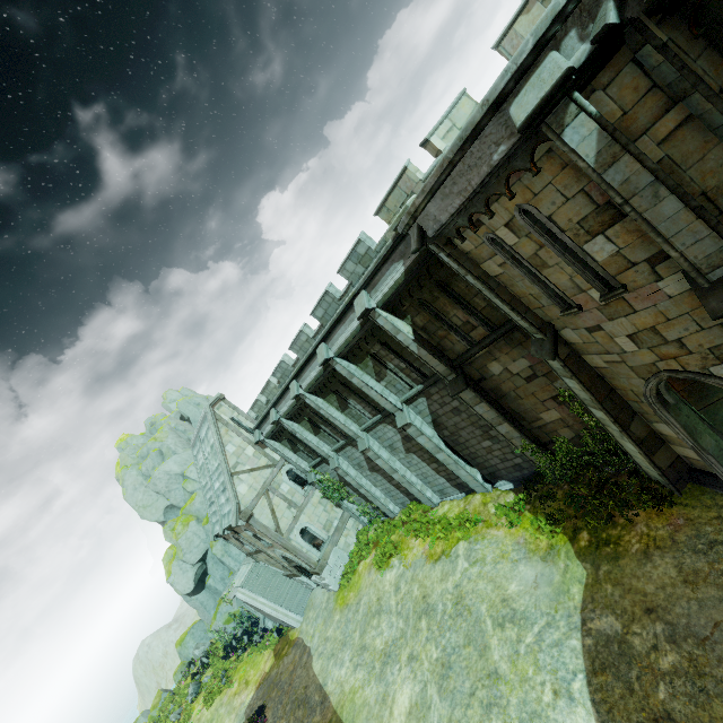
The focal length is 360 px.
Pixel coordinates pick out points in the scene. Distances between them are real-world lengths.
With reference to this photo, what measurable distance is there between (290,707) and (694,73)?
86.6ft

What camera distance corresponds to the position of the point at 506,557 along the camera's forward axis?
513 inches

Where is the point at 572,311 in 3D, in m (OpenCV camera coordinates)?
(4.58, -1.09, 7.86)

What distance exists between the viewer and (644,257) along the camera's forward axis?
637cm

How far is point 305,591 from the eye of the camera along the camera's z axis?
25.2m

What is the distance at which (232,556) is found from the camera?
32562mm

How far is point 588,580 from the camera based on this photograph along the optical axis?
10.3 m

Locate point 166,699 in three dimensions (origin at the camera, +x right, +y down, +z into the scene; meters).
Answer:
(-17.47, 30.33, 32.41)

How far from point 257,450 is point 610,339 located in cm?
2118

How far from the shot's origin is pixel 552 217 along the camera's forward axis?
261 inches

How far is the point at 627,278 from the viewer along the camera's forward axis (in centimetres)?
675

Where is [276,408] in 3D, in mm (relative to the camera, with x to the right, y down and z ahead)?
(-4973, 2734, 21078)

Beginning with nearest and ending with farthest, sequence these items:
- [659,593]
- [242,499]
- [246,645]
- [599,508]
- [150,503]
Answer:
[659,593], [599,508], [242,499], [246,645], [150,503]

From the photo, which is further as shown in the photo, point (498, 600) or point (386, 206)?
point (386, 206)

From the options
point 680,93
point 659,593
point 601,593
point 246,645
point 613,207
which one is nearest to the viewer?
point 680,93

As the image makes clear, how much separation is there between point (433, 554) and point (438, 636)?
356 centimetres

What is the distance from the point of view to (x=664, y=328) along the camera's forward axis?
7008mm

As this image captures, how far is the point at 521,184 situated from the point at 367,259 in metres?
10.2

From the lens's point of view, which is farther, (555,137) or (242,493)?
(242,493)

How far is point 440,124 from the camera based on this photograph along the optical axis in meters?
12.8

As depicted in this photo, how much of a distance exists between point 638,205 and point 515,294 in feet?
11.4

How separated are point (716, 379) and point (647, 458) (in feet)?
11.2

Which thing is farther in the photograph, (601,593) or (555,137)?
(601,593)
